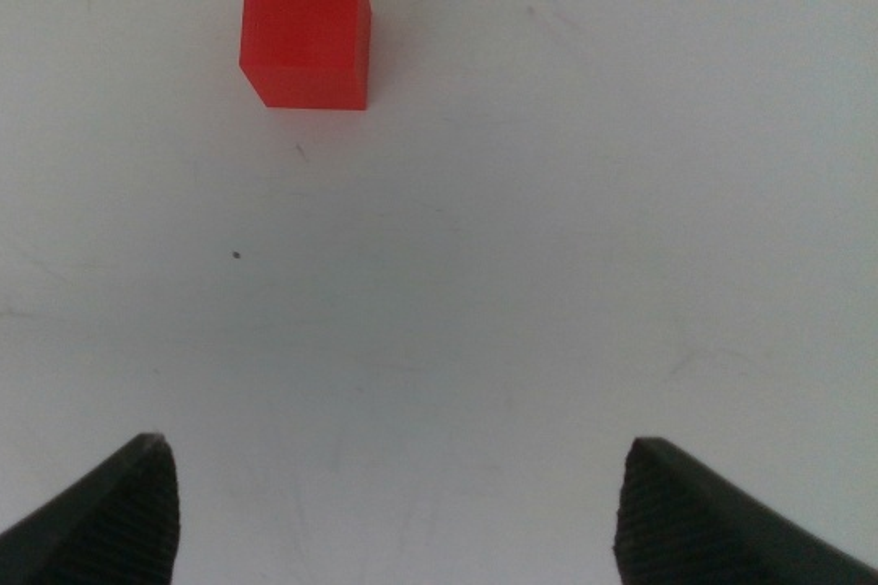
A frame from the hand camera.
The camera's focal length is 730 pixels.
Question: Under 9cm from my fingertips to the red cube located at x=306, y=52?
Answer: no

